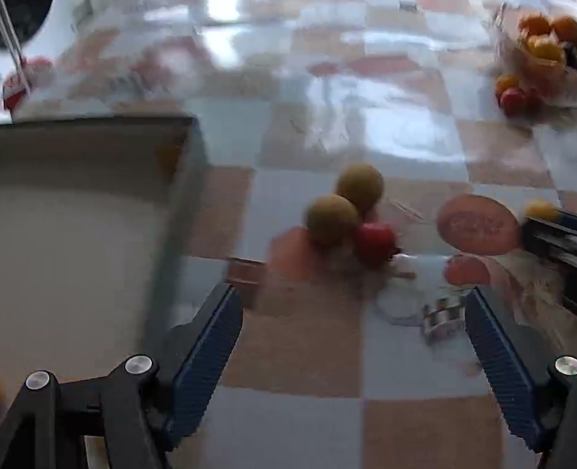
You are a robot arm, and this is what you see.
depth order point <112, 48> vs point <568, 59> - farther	point <112, 48>
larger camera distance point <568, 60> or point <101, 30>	point <101, 30>
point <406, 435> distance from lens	14.3 centimetres
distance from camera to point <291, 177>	22.1 centimetres
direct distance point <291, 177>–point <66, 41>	170.1 centimetres
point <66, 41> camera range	132.3 centimetres
